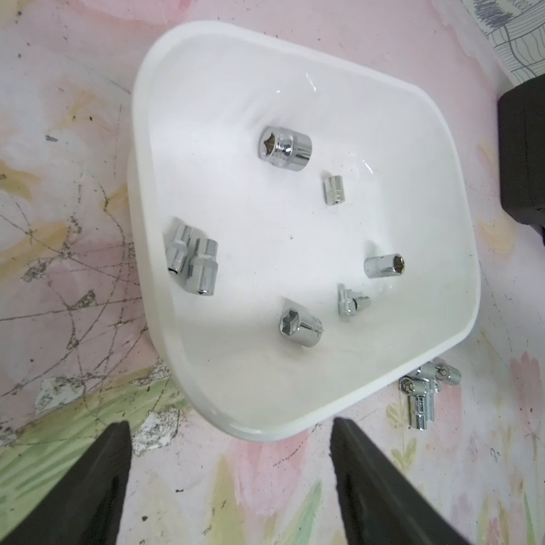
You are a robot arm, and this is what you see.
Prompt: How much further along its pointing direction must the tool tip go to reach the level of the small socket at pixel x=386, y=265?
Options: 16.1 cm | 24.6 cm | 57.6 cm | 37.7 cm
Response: 16.1 cm

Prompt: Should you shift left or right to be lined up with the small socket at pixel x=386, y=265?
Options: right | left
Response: right

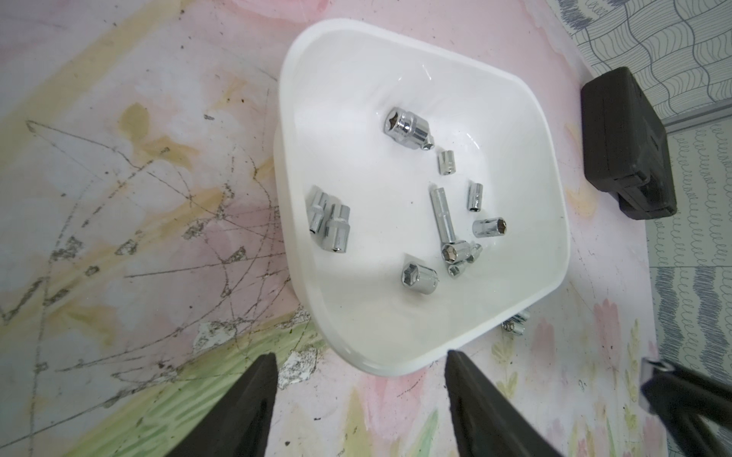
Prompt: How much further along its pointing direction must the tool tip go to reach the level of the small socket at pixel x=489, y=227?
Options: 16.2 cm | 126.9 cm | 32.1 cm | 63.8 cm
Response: 16.2 cm

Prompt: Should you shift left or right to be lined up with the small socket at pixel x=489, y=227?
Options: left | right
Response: right

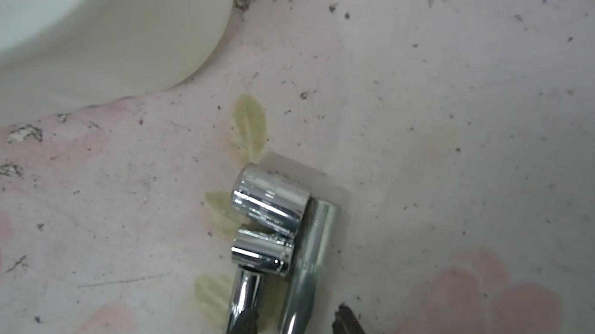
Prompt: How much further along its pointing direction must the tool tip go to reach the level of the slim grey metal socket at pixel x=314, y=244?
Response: 1.7 cm

